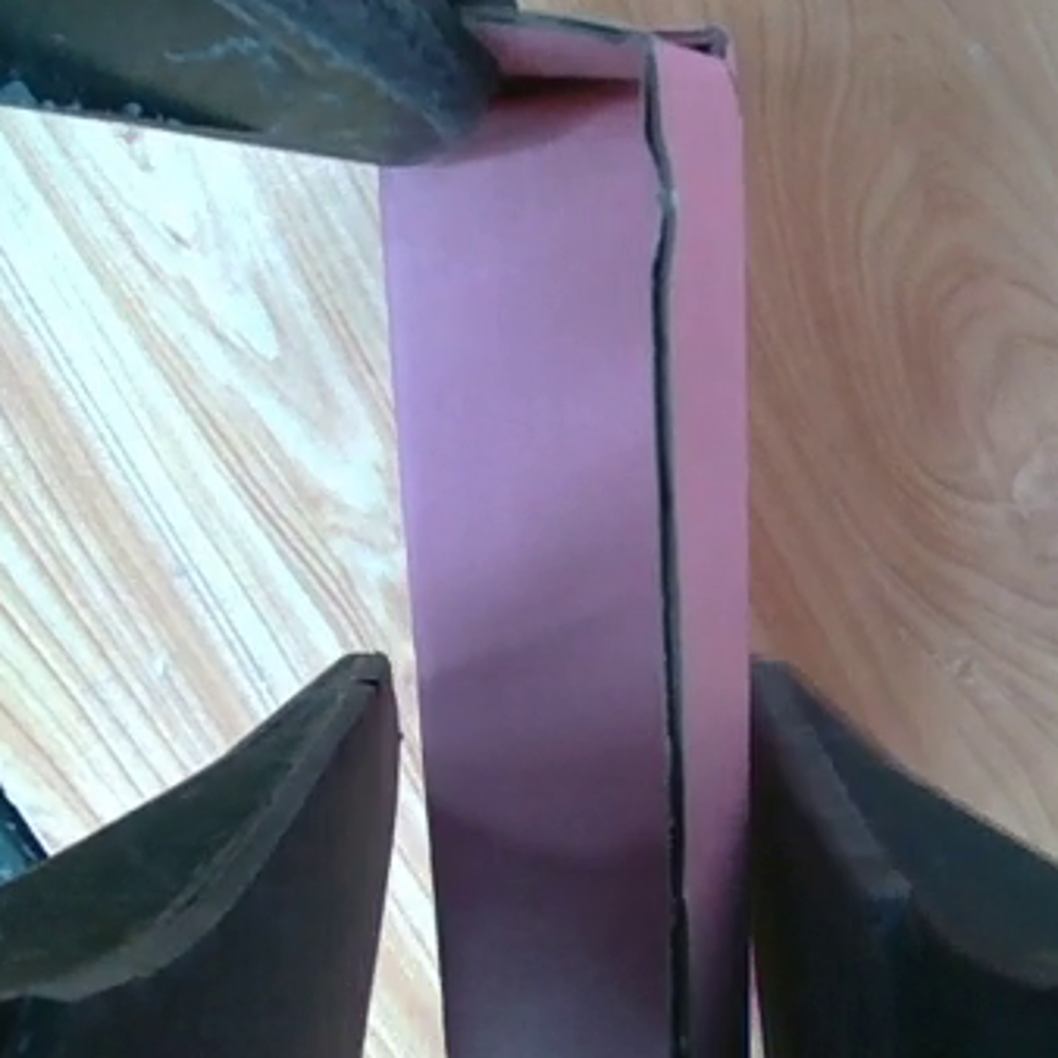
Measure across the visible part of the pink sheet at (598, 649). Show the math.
Actual span ≈ 2.6 cm
Edges: (418, 655), (746, 645)
Span in pixels = sqrt((746 - 418)^2 + (655 - 645)^2) = 328 px
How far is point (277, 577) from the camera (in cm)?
19.8
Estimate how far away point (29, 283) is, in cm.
19.2
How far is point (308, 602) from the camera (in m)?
0.199
